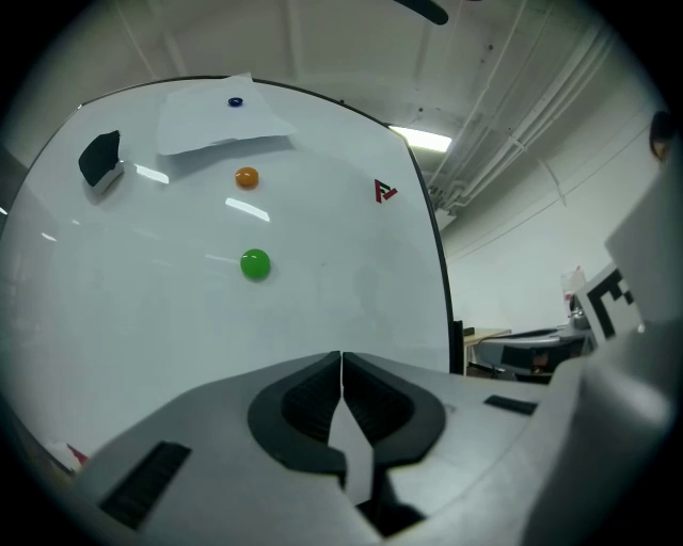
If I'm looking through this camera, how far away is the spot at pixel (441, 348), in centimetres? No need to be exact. 26
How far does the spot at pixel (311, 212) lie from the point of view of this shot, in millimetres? 208
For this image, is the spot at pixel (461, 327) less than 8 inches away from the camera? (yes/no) no
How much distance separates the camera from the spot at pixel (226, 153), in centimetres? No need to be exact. 17
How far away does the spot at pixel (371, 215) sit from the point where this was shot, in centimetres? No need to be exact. 26
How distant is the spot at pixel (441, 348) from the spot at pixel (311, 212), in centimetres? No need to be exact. 32
